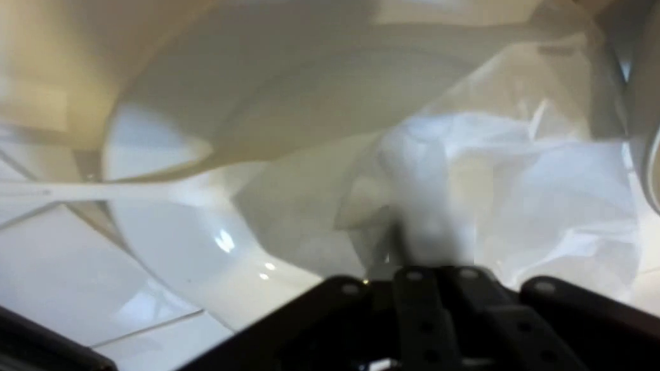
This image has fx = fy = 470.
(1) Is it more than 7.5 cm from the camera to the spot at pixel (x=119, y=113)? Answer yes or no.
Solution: yes
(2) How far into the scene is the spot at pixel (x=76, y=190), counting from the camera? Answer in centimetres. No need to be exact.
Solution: 20 cm
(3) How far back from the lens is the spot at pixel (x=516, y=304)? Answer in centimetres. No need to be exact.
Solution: 11 cm
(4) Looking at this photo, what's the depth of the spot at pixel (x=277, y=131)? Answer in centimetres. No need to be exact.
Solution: 17 cm
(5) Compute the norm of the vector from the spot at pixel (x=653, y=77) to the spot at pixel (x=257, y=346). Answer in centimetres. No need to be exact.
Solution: 14 cm
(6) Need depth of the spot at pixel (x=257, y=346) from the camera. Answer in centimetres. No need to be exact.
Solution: 10 cm
